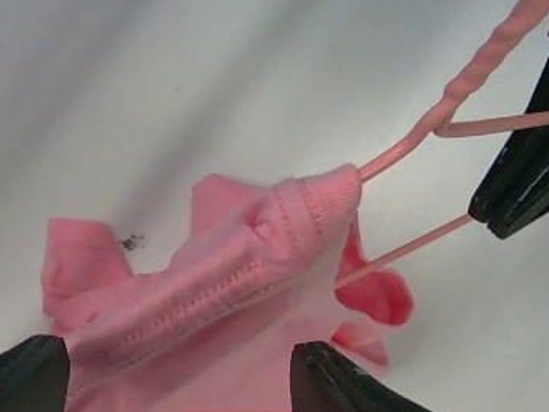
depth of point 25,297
roughly 495 mm
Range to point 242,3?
roughly 566 mm
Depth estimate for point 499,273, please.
roughly 494 mm
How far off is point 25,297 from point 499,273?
roughly 386 mm
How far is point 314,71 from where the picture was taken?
roughly 546 mm
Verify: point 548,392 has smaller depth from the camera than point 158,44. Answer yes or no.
yes
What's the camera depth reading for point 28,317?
roughly 490 mm
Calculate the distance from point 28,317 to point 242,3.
roughly 333 mm
